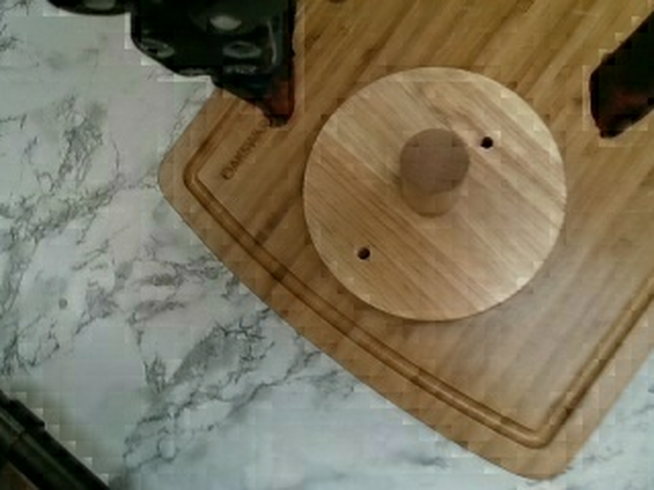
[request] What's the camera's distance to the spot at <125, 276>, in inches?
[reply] The range from the camera to the spot at <125, 276> is 16.2 in.
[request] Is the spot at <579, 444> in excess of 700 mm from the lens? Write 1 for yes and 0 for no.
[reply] 0
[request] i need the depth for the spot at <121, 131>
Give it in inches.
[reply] The spot at <121, 131> sits 16.8 in from the camera.
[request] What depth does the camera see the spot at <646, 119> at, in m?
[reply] The camera is separated from the spot at <646, 119> by 0.361 m.
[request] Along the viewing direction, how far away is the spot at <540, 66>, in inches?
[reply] The spot at <540, 66> has a depth from the camera of 14.6 in.
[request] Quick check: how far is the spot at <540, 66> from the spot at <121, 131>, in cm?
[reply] A straight line from the spot at <540, 66> to the spot at <121, 131> would be 27.1 cm long.
